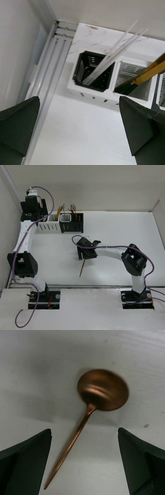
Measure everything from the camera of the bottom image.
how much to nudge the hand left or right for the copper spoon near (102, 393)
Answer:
right 18 mm
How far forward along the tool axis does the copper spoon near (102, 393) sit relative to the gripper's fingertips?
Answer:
17 mm
